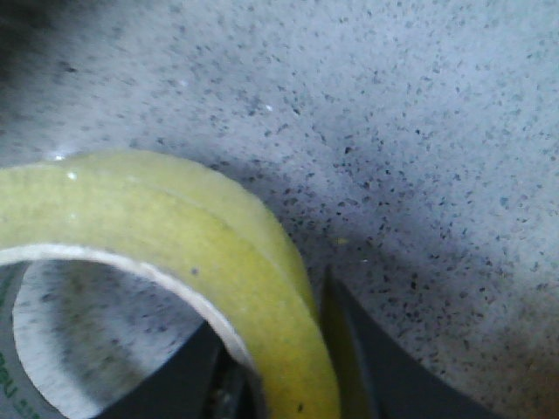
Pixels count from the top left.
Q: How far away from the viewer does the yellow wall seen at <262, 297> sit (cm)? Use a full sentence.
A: The range from the camera to the yellow wall seen at <262, 297> is 8.4 cm.
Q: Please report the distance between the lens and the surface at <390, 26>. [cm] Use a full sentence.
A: In camera coordinates, the surface at <390, 26> has a depth of 17.8 cm.
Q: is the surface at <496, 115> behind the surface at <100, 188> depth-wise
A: yes
